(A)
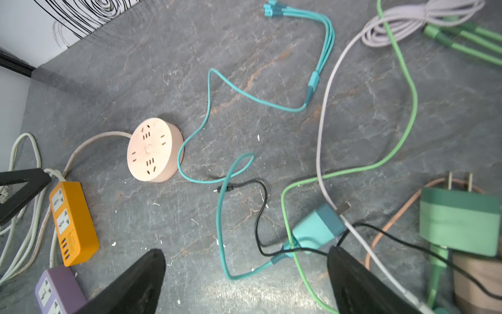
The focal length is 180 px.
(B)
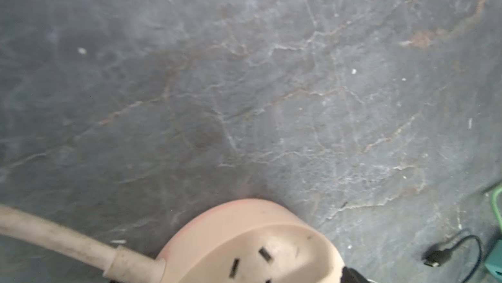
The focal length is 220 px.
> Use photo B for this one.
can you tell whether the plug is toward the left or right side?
right
